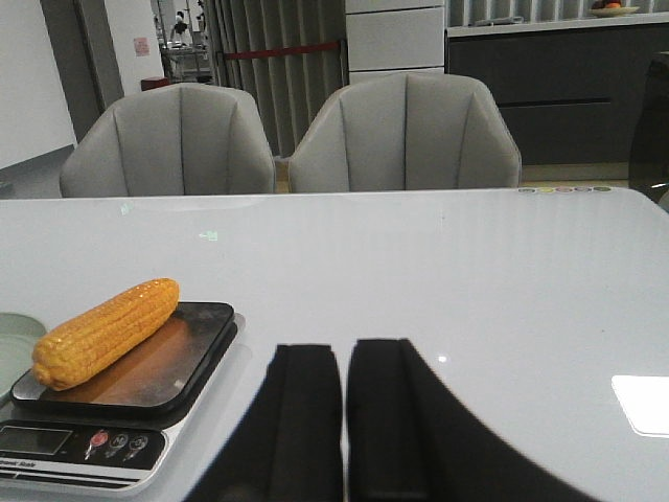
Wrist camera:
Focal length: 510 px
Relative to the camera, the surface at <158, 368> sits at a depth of 15.5 inches.
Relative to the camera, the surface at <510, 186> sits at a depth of 39.4 inches.
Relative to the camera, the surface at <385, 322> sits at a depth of 19.8 inches.
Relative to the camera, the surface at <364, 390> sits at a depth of 4.0 inches.
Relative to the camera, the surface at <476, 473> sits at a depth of 2.8 inches.
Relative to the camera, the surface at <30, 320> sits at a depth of 20.0 inches.
